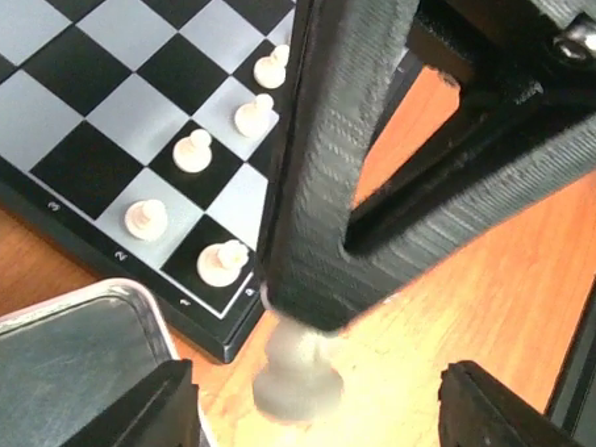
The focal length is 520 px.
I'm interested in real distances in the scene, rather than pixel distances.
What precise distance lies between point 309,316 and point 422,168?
0.036 m

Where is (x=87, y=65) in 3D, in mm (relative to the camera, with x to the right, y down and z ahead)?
(-90, -68, 221)

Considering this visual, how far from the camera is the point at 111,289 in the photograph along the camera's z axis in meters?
0.181

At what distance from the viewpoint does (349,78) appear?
2.89 inches

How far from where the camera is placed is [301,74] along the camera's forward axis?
0.288 ft

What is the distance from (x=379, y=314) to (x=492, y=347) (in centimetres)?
7.5

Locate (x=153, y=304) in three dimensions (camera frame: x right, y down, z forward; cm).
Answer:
(-4.8, 2.7, 17.4)

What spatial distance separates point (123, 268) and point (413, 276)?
0.148m

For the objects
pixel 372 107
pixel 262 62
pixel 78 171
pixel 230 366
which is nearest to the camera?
pixel 372 107

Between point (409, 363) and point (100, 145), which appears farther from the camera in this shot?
point (409, 363)

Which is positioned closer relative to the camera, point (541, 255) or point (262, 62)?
point (262, 62)

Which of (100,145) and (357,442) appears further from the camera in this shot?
(357,442)

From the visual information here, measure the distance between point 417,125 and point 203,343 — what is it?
182 millimetres

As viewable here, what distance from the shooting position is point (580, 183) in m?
0.355

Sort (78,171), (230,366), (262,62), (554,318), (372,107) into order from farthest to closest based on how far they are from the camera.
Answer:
1. (554,318)
2. (262,62)
3. (230,366)
4. (78,171)
5. (372,107)

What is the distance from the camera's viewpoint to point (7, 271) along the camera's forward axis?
0.205m

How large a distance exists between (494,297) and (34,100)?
255mm

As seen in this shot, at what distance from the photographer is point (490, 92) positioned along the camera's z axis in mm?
104

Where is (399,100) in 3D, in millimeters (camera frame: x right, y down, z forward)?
(57, -69, 287)

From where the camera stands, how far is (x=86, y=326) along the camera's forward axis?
0.207m

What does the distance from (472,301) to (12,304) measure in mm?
228

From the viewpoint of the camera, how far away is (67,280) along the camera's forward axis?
21.2cm

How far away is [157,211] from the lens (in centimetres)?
20.8
